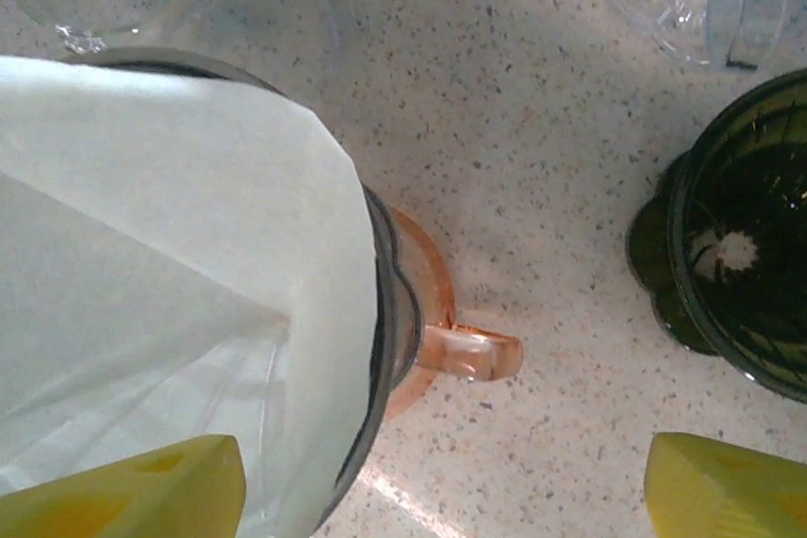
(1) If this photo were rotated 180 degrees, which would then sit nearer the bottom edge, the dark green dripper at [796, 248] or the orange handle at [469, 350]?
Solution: The dark green dripper
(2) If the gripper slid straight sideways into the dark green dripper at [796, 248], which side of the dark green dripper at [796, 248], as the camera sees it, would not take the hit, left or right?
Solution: Right
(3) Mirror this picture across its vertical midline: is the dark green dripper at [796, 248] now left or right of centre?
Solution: Left
